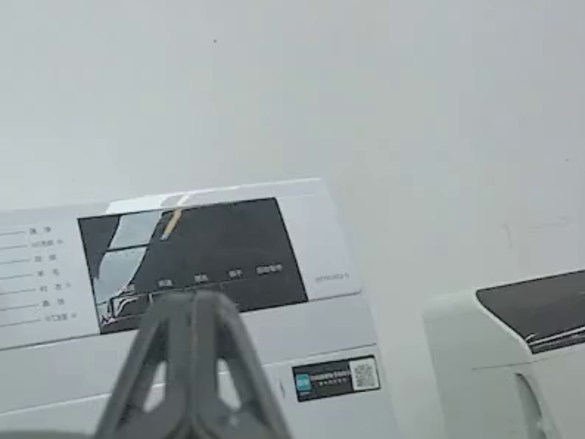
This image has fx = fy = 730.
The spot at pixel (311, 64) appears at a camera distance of 1.179 m.
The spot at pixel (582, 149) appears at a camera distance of 1.310 m.
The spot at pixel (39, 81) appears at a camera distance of 1.026 m.
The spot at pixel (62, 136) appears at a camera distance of 1.020 m.
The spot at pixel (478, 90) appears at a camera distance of 1.267 m.
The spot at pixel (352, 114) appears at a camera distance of 1.184 m.
